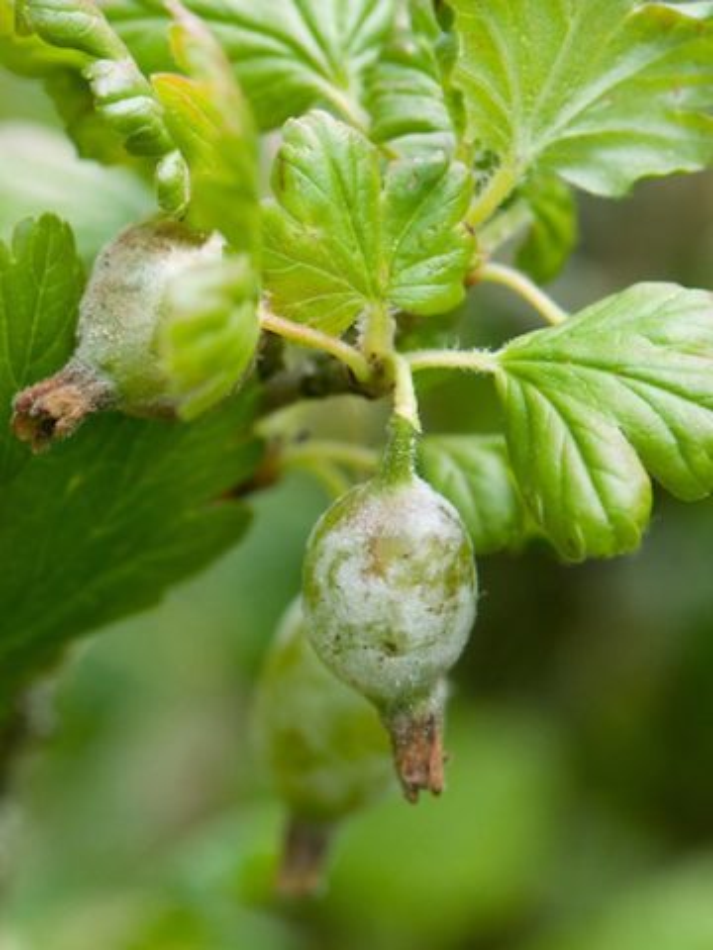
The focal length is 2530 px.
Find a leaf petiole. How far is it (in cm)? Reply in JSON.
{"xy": [331, 454], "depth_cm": 21.4}
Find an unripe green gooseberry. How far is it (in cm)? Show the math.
Pixel: (395, 602)
Edge pixels: (395, 424), (414, 796)
Size in pixels = sqrt((414 - 395)**2 + (796 - 424)**2) = 372 px
True size ~ 2.5 cm
Distance from the camera = focal length * true size / size in pixels = 2530 * 2.5 / 372 = 17.0 cm
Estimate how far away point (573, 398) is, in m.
0.176
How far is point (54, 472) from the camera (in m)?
0.192
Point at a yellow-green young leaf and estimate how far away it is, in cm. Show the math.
Pixel: (361, 228)
Edge pixels: (268, 202), (468, 264)
Size in pixels = sqrt((468 - 268)**2 + (264 - 202)**2) = 209 px
True size ~ 1.5 cm
Distance from the camera = focal length * true size / size in pixels = 2530 * 1.5 / 209 = 18.2 cm
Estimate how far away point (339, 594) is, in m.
0.169
